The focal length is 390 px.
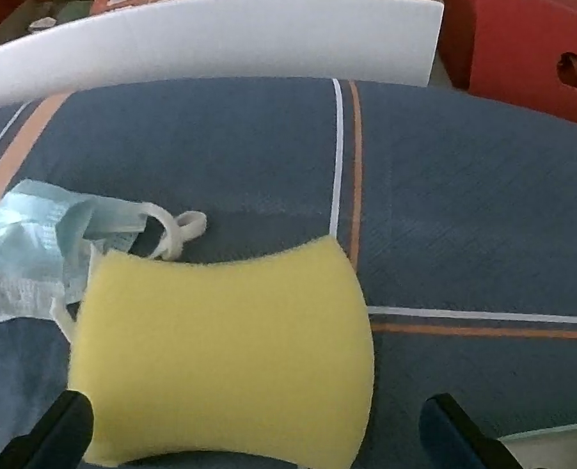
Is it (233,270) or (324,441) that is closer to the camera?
(324,441)

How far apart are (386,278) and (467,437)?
0.08 metres

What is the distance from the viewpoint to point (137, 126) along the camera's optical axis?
0.696 feet

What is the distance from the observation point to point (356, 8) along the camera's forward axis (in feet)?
0.75

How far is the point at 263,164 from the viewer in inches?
7.43

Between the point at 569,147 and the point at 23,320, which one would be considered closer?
the point at 23,320

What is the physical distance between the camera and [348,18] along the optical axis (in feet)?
0.76

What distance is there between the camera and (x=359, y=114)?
20.9 centimetres

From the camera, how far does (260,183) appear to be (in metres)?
0.18

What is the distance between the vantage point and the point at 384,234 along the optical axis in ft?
0.54

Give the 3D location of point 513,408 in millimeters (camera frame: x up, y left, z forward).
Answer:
(-63, -88, 122)

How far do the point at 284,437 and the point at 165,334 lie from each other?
46 mm

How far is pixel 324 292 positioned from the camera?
0.387ft

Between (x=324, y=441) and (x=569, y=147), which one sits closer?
(x=324, y=441)

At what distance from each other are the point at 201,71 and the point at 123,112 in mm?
72

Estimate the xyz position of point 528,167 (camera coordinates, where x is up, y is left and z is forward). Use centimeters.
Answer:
(4.1, -13.3, 18.8)

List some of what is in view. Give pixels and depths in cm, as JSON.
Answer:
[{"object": "yellow sponge", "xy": [224, 353], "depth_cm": 10.8}, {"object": "plaid blue cushion", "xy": [470, 225], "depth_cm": 16.7}]
